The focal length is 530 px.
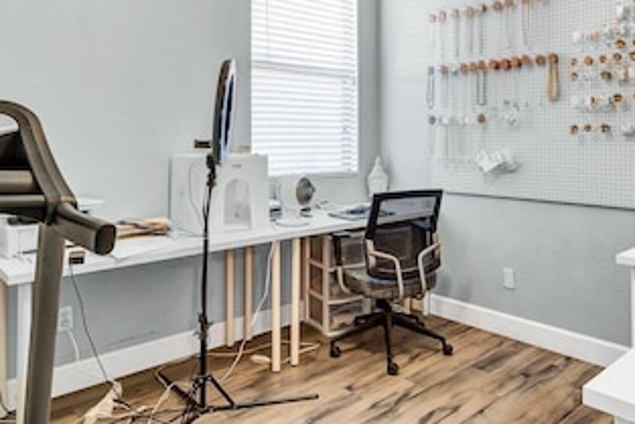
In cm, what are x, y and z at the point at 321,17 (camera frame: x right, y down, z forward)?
(5, -140, 366)

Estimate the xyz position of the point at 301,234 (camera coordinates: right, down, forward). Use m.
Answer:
(-0.06, 0.10, 3.01)

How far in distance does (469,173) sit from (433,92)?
64cm

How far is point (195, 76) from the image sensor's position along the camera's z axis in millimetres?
3186

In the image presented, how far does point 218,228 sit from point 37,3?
4.54 feet

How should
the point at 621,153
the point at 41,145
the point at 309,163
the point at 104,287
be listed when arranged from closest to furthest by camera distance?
the point at 41,145
the point at 621,153
the point at 104,287
the point at 309,163

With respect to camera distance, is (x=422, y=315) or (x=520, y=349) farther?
(x=422, y=315)

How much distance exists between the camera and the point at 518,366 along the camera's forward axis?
9.54ft

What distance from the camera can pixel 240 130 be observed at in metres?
3.39

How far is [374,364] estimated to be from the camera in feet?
10.1

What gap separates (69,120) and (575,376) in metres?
2.89

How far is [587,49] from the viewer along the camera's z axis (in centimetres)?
262

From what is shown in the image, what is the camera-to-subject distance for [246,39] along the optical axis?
10.9 ft

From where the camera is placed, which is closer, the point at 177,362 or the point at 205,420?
the point at 205,420

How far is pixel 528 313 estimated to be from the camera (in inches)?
124

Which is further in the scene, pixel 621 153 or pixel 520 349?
pixel 520 349

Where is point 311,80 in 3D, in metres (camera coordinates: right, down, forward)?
(-0.02, -0.94, 3.69)

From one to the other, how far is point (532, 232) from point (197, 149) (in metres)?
2.04

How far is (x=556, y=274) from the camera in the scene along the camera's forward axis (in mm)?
2967

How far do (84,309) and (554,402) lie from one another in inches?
93.2

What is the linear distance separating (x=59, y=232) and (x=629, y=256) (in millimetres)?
2050

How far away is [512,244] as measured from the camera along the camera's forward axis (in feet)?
10.5

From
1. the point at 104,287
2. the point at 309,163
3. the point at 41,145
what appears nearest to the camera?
the point at 41,145
